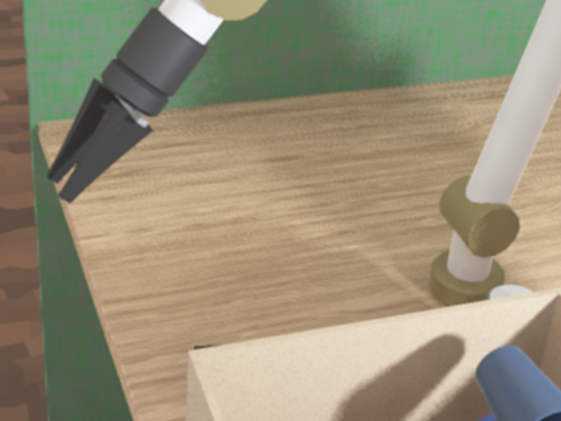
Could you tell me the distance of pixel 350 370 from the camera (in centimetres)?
111.5

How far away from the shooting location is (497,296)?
121.6 cm

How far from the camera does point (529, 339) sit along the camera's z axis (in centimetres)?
117.7

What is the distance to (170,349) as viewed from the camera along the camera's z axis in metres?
1.30

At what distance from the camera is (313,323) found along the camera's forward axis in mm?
1350

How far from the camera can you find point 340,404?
44.82 inches

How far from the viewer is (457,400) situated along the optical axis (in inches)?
47.01
